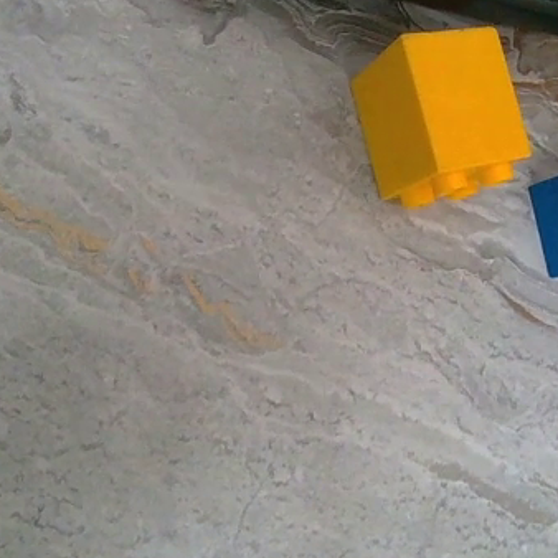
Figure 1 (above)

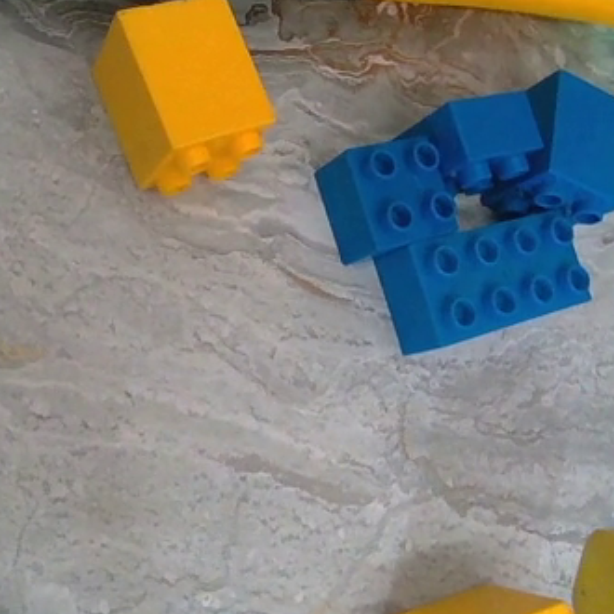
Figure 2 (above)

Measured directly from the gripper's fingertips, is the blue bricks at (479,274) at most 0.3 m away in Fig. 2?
yes
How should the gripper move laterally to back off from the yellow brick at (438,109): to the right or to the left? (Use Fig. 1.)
left
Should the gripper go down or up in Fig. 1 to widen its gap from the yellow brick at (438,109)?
down
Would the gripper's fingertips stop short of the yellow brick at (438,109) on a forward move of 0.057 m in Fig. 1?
yes
